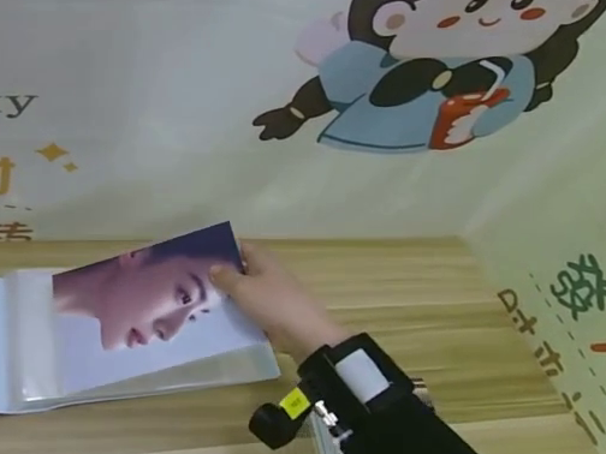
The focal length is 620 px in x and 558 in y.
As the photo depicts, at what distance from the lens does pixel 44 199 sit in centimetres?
56.5

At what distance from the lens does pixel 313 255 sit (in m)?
0.695

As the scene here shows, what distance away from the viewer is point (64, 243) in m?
0.637

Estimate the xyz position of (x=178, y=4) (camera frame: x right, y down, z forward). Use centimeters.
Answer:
(-8.2, -16.7, 40.0)

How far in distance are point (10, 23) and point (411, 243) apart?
53.5cm

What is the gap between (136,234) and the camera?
2.103 feet

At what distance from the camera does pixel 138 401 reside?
55.6cm

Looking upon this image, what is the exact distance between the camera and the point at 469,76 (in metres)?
0.559

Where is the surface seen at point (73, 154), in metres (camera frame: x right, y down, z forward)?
(-0.201, -0.071, 0.521)

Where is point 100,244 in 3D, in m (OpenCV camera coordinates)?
(-0.216, 0.022, 0.646)

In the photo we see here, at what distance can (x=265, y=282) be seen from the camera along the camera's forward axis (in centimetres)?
49.4

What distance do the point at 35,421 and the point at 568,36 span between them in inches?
22.43

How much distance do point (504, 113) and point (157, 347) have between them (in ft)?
1.315

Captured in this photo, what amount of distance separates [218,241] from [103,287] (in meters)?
0.115

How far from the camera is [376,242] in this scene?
75.0 centimetres

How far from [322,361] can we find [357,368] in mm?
25

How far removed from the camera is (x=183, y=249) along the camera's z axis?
0.567m
